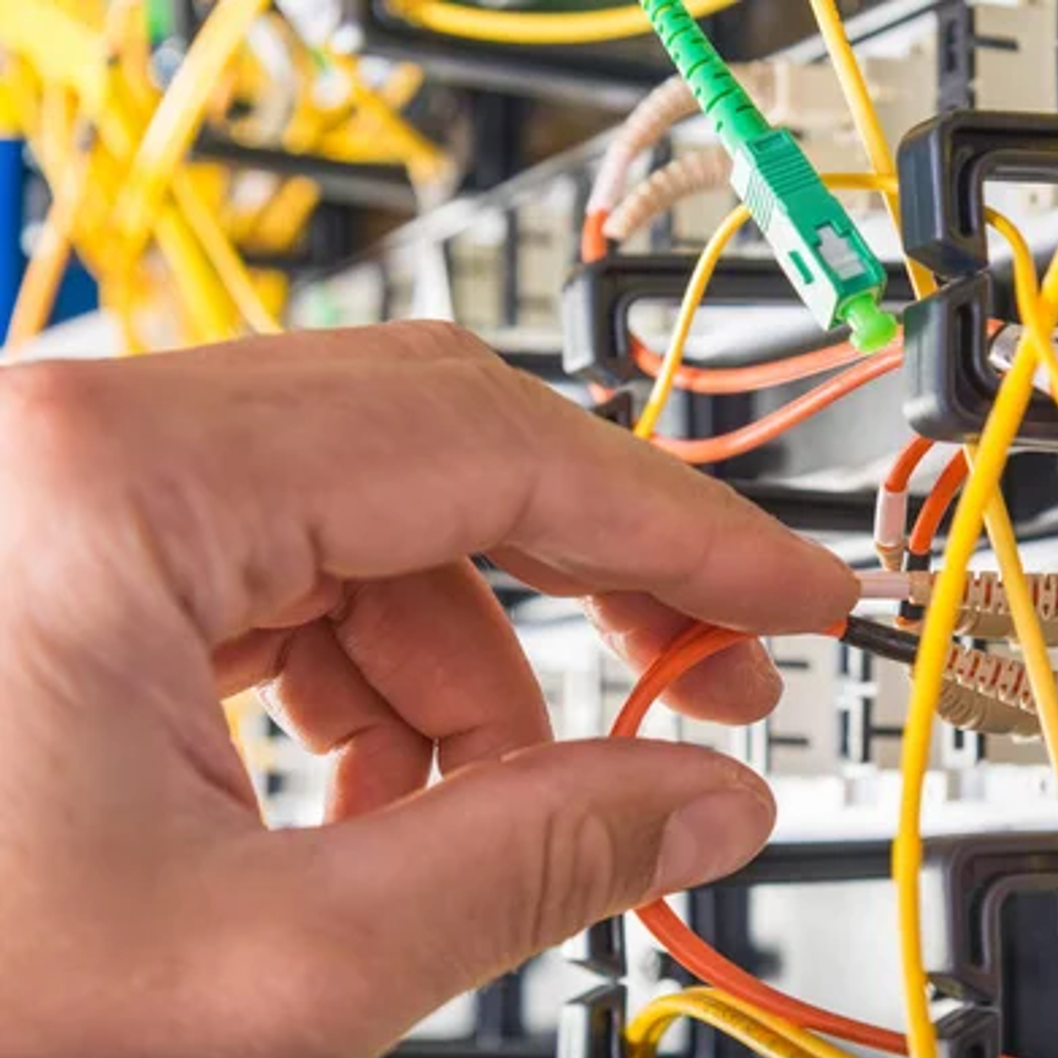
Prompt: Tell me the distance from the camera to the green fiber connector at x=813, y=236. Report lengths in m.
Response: Seen from the camera, the green fiber connector at x=813, y=236 lies at a depth of 0.351 metres.

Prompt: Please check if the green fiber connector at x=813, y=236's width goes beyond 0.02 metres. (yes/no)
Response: No.

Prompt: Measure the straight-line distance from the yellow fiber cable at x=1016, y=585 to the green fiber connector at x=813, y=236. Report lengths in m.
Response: The distance from the yellow fiber cable at x=1016, y=585 to the green fiber connector at x=813, y=236 is 0.048 metres.

